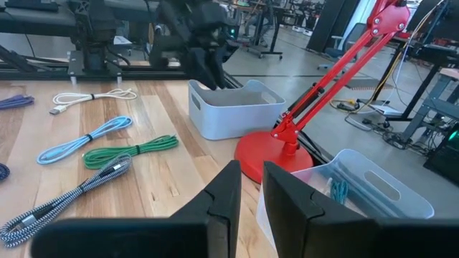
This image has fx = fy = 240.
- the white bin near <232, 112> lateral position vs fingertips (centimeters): 0.7 left
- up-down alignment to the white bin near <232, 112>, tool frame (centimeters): 7.1 down
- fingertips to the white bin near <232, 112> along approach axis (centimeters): 34.2
